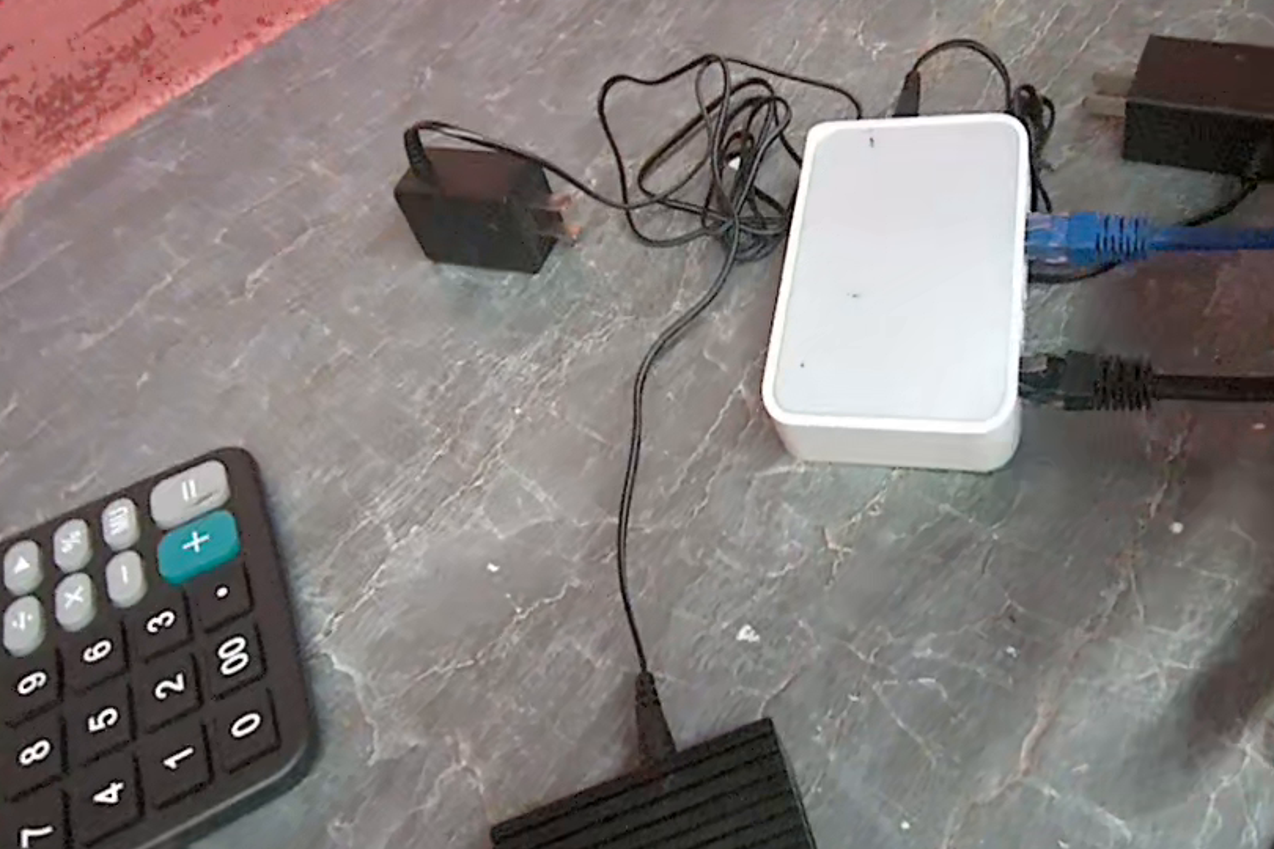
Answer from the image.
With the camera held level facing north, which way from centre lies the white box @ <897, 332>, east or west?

east

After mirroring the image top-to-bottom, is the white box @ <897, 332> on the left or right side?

right

